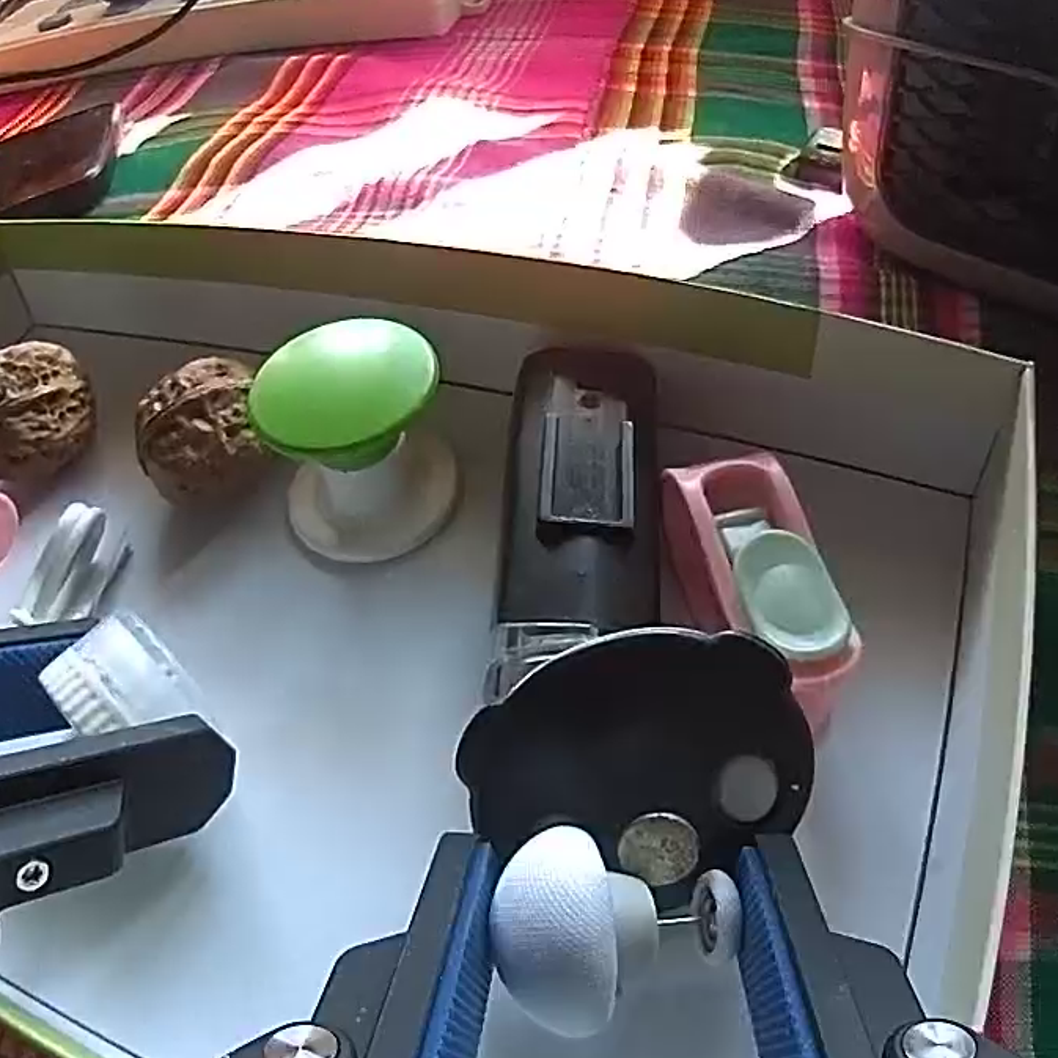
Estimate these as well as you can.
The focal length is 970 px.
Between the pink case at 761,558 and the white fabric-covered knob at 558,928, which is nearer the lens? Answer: The white fabric-covered knob
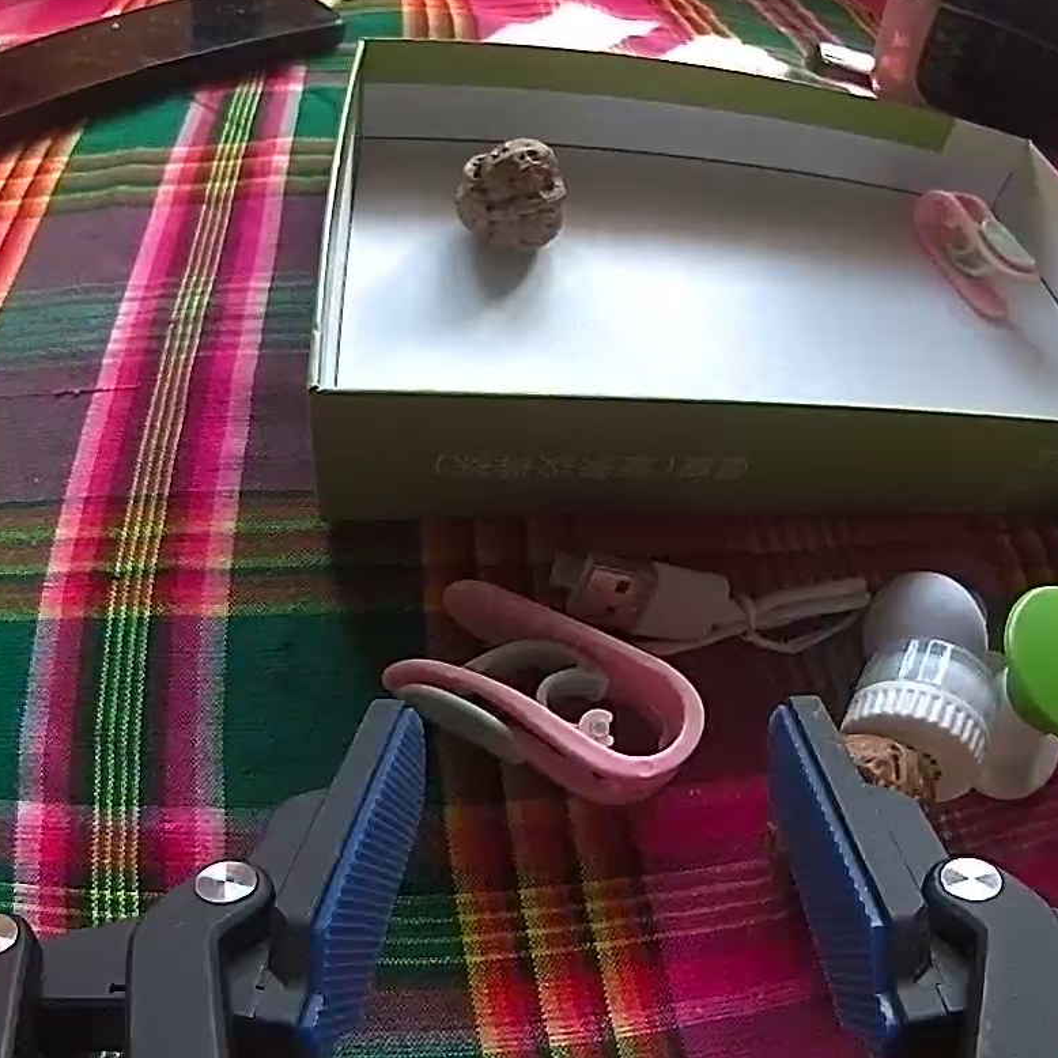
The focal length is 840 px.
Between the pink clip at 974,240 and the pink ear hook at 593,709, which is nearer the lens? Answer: The pink ear hook
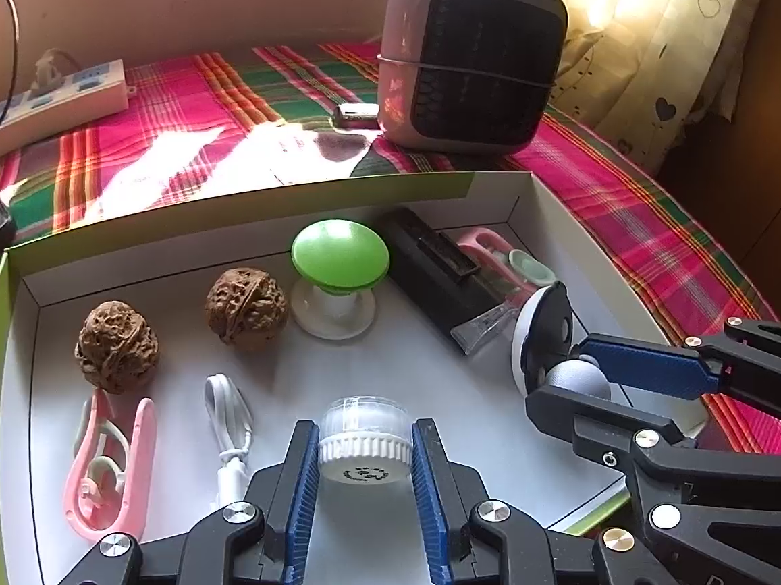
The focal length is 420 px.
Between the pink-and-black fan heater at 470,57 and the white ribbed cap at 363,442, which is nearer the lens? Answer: The white ribbed cap
